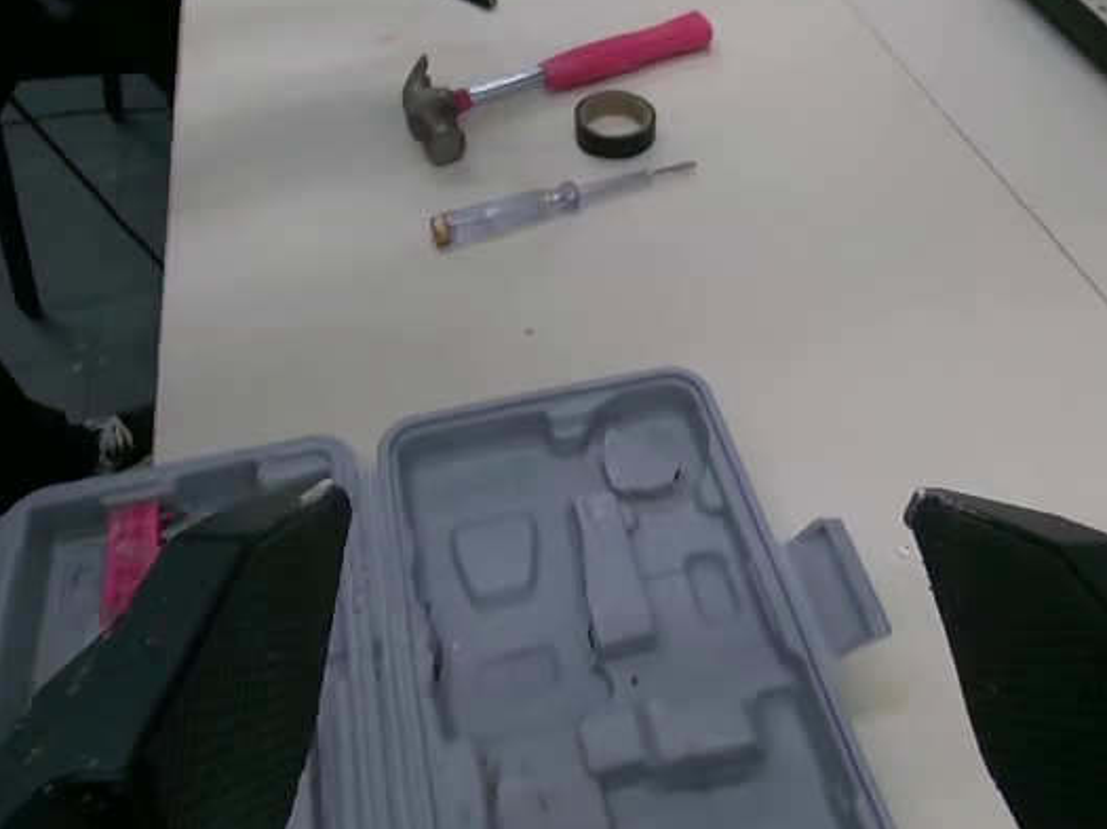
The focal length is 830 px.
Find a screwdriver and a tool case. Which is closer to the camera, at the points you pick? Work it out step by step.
Screwdriver: at (456, 228), depth: about 37.5 cm
Tool case: at (587, 745), depth: about 23.5 cm
Depths: 23.5 < 37.5
Closer: tool case
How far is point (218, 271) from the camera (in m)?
0.375
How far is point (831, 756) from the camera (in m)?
0.231
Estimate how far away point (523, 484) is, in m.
0.290
